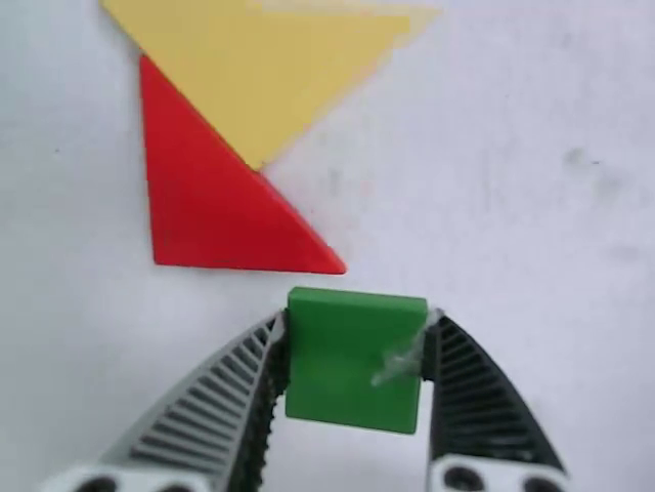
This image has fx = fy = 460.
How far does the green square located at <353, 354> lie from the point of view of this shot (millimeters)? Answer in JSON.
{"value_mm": 126}

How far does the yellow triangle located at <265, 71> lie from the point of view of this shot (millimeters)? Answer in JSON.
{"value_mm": 132}

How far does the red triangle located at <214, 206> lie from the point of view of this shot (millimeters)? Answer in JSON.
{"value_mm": 151}

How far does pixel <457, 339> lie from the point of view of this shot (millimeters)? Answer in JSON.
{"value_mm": 117}

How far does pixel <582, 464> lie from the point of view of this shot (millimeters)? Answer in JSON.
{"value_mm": 216}

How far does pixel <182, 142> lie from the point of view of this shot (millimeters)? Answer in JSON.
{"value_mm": 142}

